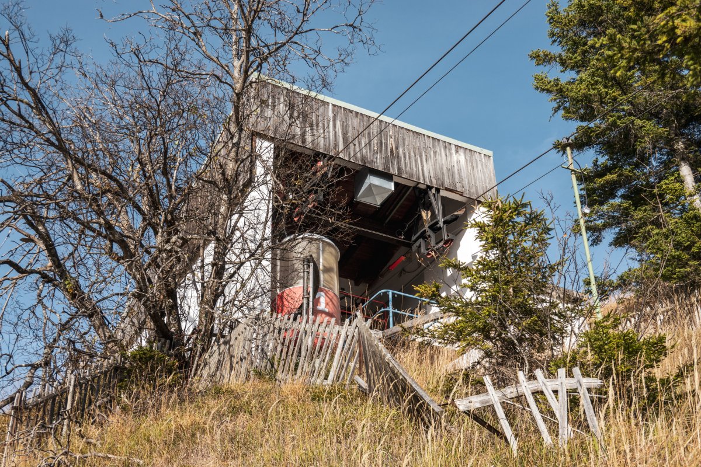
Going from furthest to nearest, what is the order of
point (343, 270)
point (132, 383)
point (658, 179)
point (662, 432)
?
point (343, 270) → point (658, 179) → point (132, 383) → point (662, 432)

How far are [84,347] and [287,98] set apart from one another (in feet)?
18.7

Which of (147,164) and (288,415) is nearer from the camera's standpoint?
(288,415)

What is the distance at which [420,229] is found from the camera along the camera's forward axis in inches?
765

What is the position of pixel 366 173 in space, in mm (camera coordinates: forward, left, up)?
(16984, -435, 1623)

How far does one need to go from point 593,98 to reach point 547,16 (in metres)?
3.67

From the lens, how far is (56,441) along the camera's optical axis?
6391 mm

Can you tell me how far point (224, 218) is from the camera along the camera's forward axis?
10.4 metres

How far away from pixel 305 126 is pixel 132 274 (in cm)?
593

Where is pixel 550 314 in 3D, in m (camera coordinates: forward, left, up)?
(7.22, -2.31, -0.93)

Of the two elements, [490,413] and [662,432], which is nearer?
[662,432]

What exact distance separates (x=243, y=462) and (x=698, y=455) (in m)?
3.70

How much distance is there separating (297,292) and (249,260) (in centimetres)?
356

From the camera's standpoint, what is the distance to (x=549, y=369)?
255 inches

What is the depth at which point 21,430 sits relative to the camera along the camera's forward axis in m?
6.84

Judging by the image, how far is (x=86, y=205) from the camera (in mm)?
9539

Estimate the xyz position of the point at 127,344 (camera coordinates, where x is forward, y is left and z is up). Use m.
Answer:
(9.52, 3.39, -1.68)

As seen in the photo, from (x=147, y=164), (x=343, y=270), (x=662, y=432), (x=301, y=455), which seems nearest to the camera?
(x=662, y=432)

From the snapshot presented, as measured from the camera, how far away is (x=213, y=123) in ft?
35.1

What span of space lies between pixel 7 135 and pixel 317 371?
5558 mm

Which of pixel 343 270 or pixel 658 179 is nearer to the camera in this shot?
pixel 658 179

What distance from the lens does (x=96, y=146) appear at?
10.6 metres

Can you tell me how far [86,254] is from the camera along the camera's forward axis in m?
8.82
